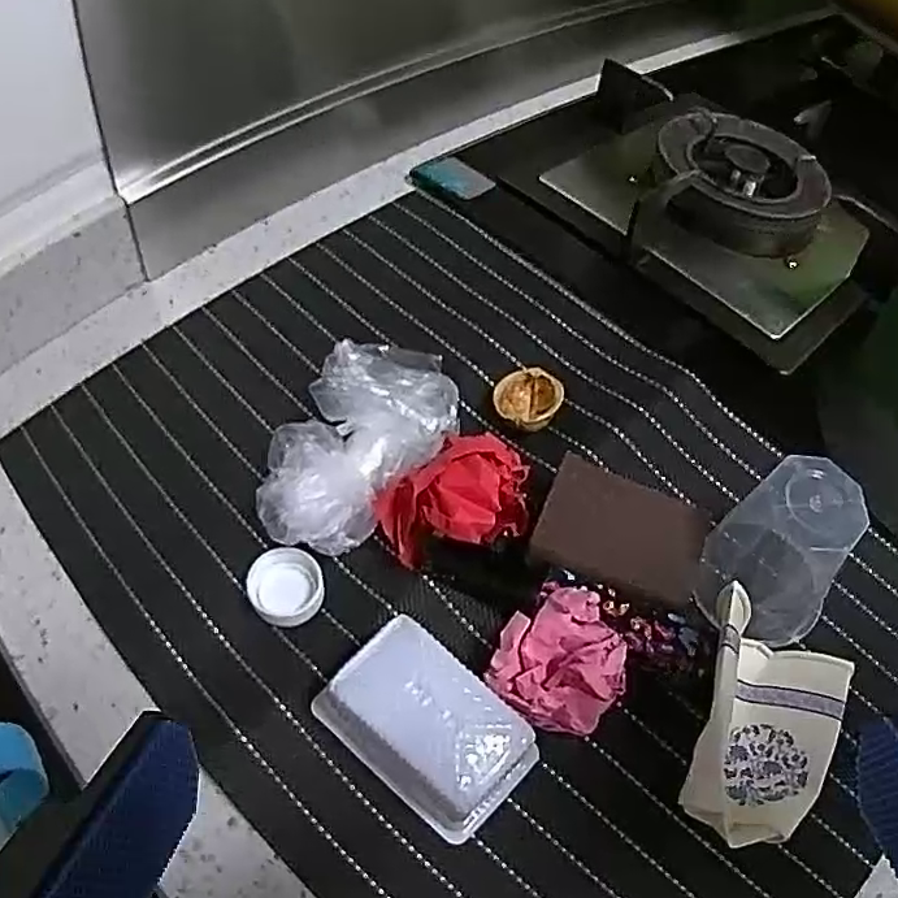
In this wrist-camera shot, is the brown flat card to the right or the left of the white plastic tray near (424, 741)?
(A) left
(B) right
B
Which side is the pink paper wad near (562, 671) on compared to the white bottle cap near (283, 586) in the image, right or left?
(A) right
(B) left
A
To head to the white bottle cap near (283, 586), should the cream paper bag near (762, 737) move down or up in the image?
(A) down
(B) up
B
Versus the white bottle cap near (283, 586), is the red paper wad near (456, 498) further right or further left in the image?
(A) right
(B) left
A
